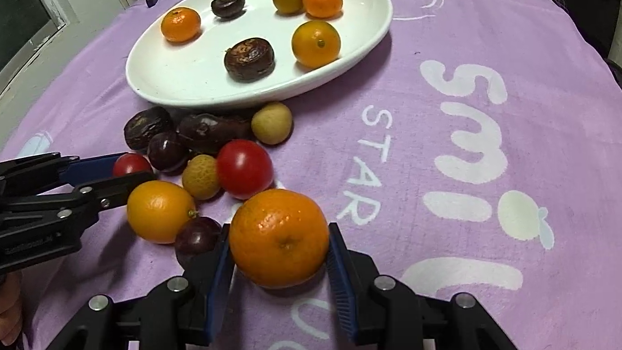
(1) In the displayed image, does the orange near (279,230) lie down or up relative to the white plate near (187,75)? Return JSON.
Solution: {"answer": "down"}
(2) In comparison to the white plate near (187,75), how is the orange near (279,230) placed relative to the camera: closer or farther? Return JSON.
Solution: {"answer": "closer"}
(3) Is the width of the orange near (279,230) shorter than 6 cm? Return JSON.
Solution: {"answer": true}
